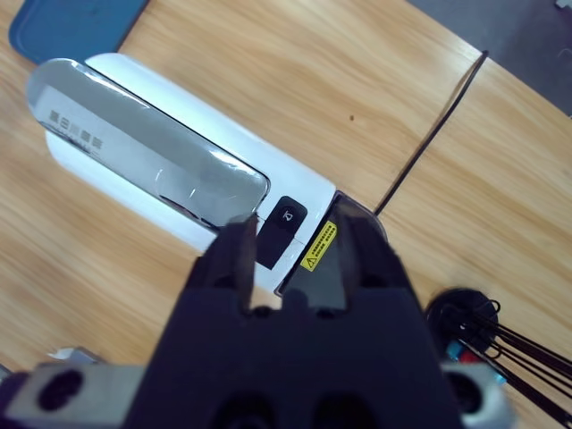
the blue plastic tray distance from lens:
37.6 cm.
